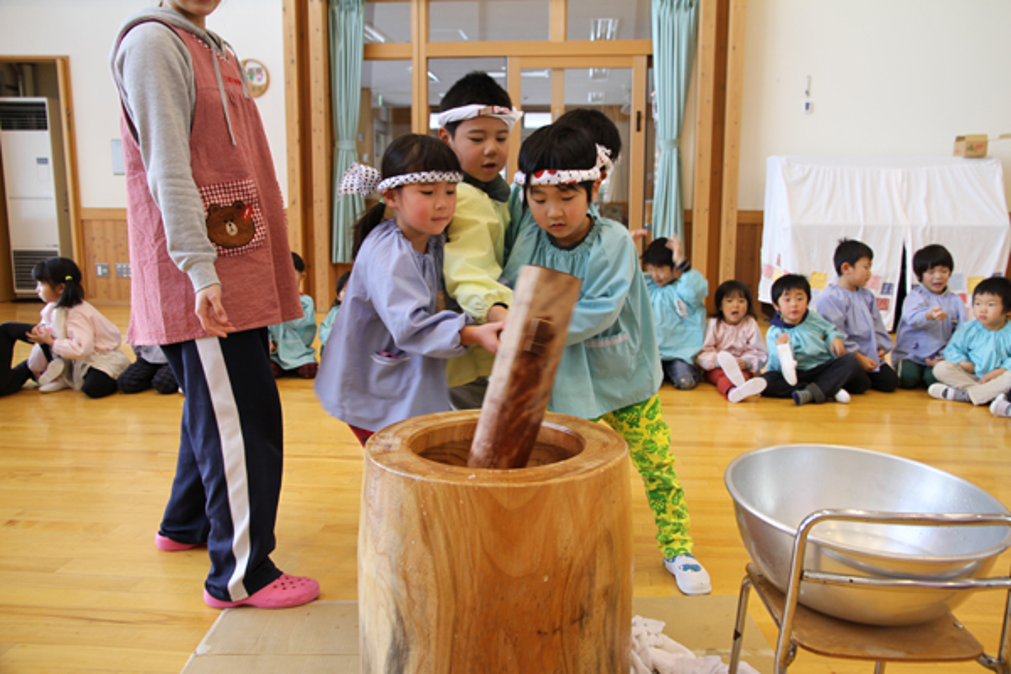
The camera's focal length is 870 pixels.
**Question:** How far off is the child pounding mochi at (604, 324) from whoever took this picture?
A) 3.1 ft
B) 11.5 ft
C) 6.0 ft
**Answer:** C

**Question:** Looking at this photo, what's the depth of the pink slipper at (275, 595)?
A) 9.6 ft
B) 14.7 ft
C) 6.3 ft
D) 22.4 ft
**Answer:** C

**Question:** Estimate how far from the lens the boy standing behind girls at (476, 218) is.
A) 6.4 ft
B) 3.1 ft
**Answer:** A

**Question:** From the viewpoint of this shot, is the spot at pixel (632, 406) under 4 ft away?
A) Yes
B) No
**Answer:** B

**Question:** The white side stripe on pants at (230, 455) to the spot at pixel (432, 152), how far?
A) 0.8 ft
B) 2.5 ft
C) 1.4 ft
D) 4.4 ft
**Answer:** B

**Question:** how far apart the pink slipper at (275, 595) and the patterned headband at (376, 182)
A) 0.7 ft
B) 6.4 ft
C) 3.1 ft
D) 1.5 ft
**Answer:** C

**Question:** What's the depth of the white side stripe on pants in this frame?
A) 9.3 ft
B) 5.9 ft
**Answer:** B

